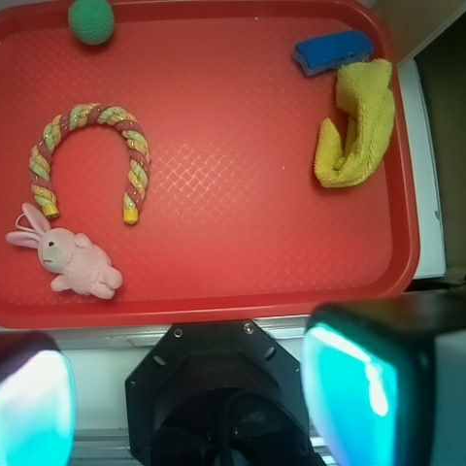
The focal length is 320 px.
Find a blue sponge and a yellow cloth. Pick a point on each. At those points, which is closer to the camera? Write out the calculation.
Blue sponge: pixel (333, 50), depth ≈ 28.9 cm
Yellow cloth: pixel (363, 92), depth ≈ 25.6 cm
Comparison: 25.6 < 28.9
Closer: yellow cloth
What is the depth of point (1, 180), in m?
0.287
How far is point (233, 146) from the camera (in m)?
0.294
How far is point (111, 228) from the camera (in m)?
0.286
